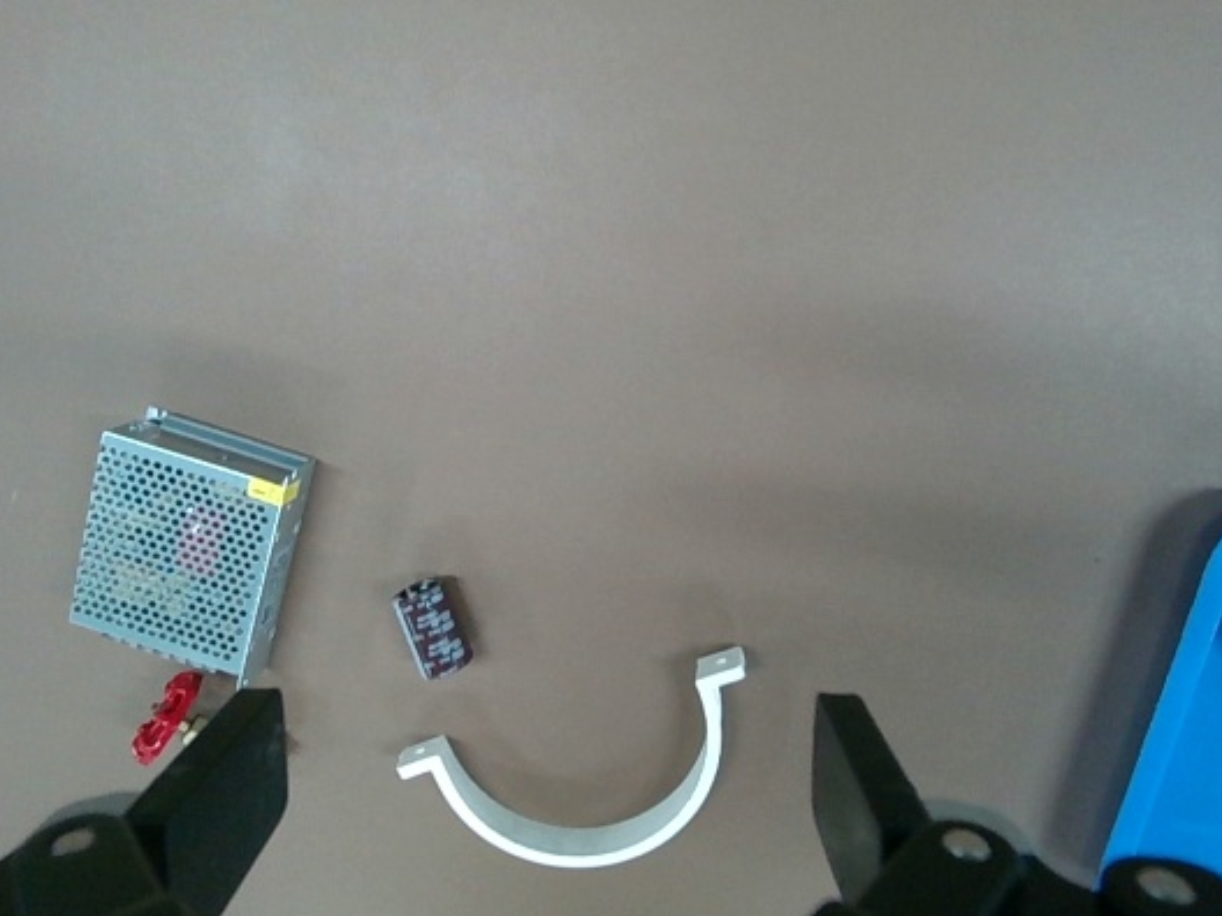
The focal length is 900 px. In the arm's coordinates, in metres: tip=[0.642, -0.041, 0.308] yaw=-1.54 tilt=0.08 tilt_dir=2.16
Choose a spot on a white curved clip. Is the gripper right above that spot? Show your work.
White curved clip: at (539, 842)
Where the gripper would land: (627, 442)
Offset right in the image: about -0.053 m
Offset up in the image: about -0.225 m
Image right, in the arm's axes = (cos(yaw), sin(yaw)) = (cos(-1.54), sin(-1.54)) = (0.031, -1.000)
Image up, in the arm's axes = (-sin(yaw), cos(yaw)) = (1.000, 0.031)
Move = offset right * image right + offset up * image up = -0.053 * (0.031, -1.000) + (-0.225) * (1.000, 0.031) = (-0.227, 0.046) m
New position = tip + move = (0.642, -0.041) + (-0.227, 0.046) = (0.415, 0.005) m
Length of the move = sqrt((-0.227)^2 + 0.046^2) = 0.232 m
Lined up (within 0.02 m)? 0.232 >= 0.02, so no
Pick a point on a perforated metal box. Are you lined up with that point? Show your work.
Perforated metal box: at (198, 502)
Where the gripper would land: (627, 442)
Offset right in the image: about -0.218 m
Offset up in the image: about -0.023 m
Image right, in the arm's axes = (cos(yaw), sin(yaw)) = (cos(-1.54), sin(-1.54)) = (0.031, -1.000)
Image up, in the arm's axes = (-sin(yaw), cos(yaw)) = (1.000, 0.031)
Move = offset right * image right + offset up * image up = -0.218 * (0.031, -1.000) + (-0.023) * (1.000, 0.031) = (-0.030, 0.217) m
New position = tip + move = (0.642, -0.041) + (-0.030, 0.217) = (0.612, 0.176) m
Length of the move = sqrt((-0.030)^2 + 0.217^2) = 0.219 m
Lined up (within 0.02 m)? 0.219 >= 0.02, so no
